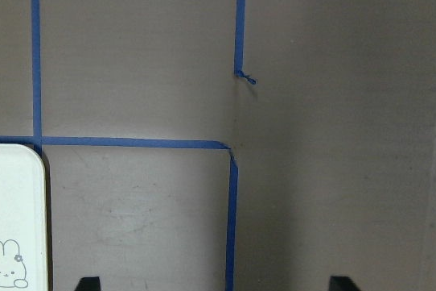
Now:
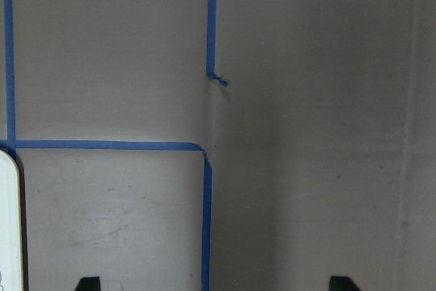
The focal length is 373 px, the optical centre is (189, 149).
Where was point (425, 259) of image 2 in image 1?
out of view
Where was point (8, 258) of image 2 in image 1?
[33, 254]
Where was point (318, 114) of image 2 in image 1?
[347, 114]
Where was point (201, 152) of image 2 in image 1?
[227, 151]
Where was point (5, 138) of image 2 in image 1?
[31, 134]
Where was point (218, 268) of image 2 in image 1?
[242, 267]
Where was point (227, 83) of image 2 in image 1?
[255, 81]
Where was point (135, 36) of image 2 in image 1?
[162, 33]
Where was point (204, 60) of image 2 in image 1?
[232, 58]
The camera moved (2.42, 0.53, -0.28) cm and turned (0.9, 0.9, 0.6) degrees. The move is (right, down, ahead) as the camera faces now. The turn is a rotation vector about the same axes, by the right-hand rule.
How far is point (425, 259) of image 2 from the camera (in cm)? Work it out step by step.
Same point in image 1: out of view, so can't triangulate
Depth ≈ 46.9 cm
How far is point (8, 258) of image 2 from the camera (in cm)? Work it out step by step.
Same point in image 1: (33, 254)
Lens distortion: small
Without the rotation = (33, 254) rotated by (-0.9, -0.9, -0.6) degrees = (26, 263)
Shift in x = 26 - 8 = 18 px
Pixels from centre = 26 - 189 = -163 px
Depth = (focal length × move right - pixels from centre × move ahead) / shift = (373 × 2.42 - (-163) × (-0.28)) / 18 = (902.66 - 45.64) / 18 = 857.02 / 18 = 47.6 cm
